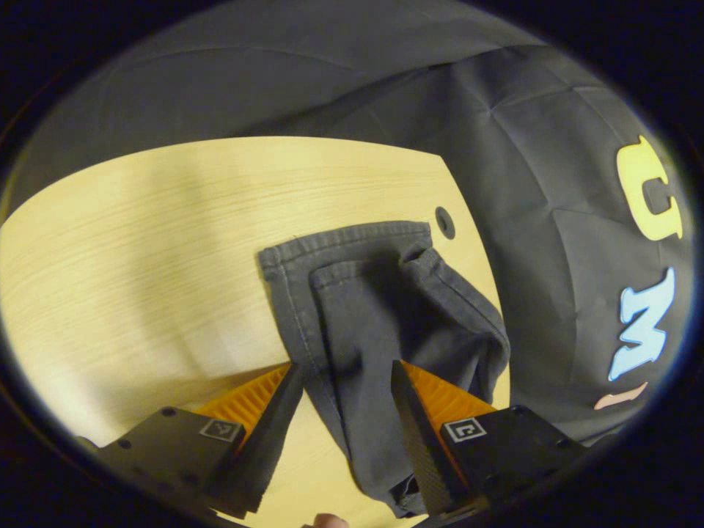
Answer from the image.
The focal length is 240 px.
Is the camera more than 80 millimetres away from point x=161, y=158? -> Yep.
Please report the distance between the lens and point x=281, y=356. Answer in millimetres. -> 157 millimetres.
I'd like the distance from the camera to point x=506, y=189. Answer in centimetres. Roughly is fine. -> 56 centimetres.
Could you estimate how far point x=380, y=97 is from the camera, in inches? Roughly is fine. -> 29 inches.
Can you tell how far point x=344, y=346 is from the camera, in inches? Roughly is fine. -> 7 inches.
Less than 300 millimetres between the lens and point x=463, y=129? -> Nope.
